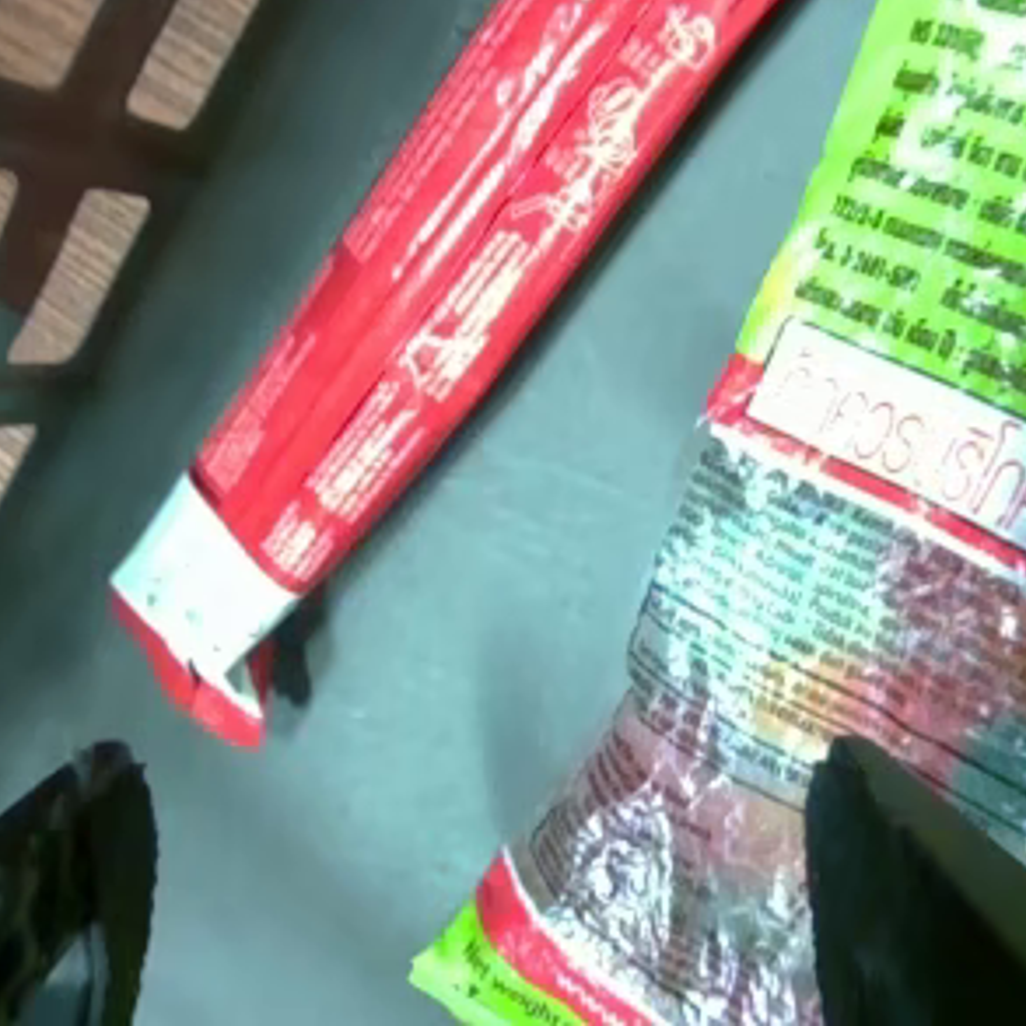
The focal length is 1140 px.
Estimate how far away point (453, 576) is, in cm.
15.7
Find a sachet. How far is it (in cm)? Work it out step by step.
Location: (484, 225)
Edge pixels: (418, 131), (585, 252)
Span in the image = sqrt((585 - 418)^2 + (252 - 131)^2) = 206 px
True span ≈ 2.6 cm
Depth = focal length * true span / span in the image = 1140 * 2.6 / 206 = 14.4 cm
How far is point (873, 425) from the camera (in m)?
0.12
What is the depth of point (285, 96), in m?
0.15
